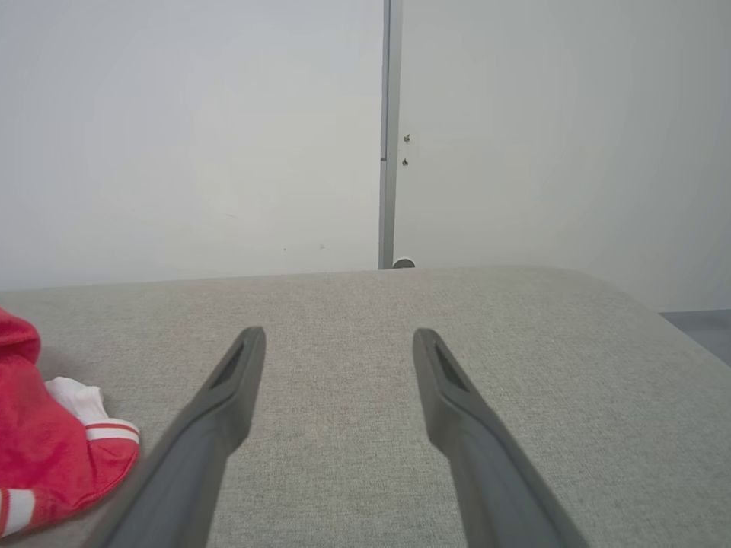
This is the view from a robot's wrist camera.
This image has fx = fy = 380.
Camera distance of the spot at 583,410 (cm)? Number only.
24.9

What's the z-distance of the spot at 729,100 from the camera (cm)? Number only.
67.3

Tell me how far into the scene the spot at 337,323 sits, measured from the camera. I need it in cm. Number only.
32.8

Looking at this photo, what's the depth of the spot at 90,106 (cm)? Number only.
51.0

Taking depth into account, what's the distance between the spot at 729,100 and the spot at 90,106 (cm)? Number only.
101.7

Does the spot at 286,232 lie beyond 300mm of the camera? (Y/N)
Y.

